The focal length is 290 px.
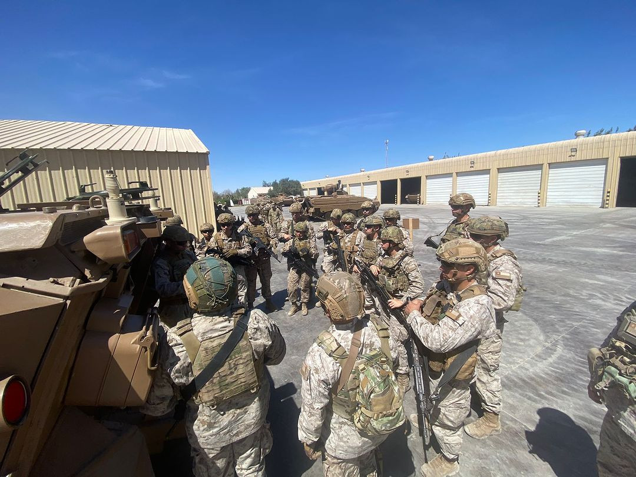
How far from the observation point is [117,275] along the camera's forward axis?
2416 mm

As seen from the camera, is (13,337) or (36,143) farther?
(36,143)

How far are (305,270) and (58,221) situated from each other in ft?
15.9

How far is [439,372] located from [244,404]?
1672 mm

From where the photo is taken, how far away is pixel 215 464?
6.98 ft

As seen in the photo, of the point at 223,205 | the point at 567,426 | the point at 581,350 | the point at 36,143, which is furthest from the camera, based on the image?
the point at 223,205

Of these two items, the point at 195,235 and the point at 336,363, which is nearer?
the point at 336,363

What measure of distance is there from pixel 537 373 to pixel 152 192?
9.64 m

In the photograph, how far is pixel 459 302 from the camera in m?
2.32

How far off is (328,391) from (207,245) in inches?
174

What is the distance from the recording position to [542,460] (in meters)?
2.57

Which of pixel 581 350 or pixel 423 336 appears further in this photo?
pixel 581 350

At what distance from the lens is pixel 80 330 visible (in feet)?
5.42

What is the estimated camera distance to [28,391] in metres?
1.18

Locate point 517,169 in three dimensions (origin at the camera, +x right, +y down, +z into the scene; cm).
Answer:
(1697, -587, 2436)

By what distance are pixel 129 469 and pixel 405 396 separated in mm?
2860

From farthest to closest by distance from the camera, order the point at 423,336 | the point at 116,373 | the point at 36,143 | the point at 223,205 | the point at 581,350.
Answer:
1. the point at 223,205
2. the point at 36,143
3. the point at 581,350
4. the point at 423,336
5. the point at 116,373

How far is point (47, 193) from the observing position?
7.33m

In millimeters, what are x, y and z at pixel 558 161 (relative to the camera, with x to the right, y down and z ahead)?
(18450, -5939, 22016)

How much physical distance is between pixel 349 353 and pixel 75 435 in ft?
5.23

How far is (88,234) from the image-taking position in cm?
192

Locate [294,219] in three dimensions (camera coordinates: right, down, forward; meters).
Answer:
(-0.65, -0.50, 7.77)

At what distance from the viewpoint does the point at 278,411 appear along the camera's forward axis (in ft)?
10.6
